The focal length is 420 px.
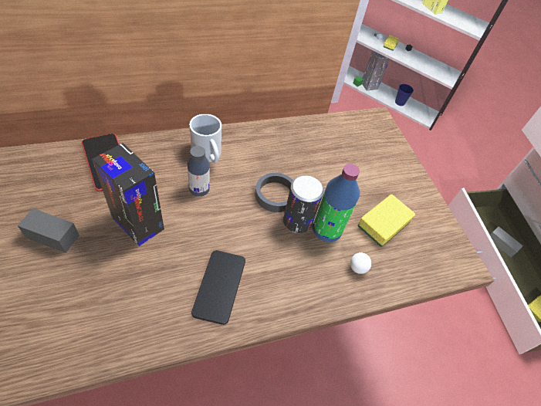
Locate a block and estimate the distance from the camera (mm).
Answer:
[49,230], 788 mm

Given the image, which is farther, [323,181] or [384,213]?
[323,181]

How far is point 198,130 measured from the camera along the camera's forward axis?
0.989 m

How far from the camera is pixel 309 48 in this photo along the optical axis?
1348mm

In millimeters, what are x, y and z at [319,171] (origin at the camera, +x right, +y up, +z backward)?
(120, 76, -1012)

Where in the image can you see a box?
[130,193]

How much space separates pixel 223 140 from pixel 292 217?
11.97 inches

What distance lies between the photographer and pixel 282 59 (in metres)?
1.353

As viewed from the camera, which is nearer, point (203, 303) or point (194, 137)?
point (203, 303)

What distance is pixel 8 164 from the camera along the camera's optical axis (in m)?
0.923

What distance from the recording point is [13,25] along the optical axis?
1.059 meters

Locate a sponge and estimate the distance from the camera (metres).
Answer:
(386, 220), 0.904 metres

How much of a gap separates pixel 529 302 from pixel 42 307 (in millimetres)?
1693

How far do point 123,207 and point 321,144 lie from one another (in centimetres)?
52.8

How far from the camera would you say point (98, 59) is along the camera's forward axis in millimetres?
1186

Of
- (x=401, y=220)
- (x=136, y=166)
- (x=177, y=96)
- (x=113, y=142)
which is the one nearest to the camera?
(x=136, y=166)

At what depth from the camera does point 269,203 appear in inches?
35.75

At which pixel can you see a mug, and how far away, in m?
(207, 141), 0.935 m

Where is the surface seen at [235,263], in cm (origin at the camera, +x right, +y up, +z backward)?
(-6.9, -12.1, -82.9)

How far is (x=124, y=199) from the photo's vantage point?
719 millimetres

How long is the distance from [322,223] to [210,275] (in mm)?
250
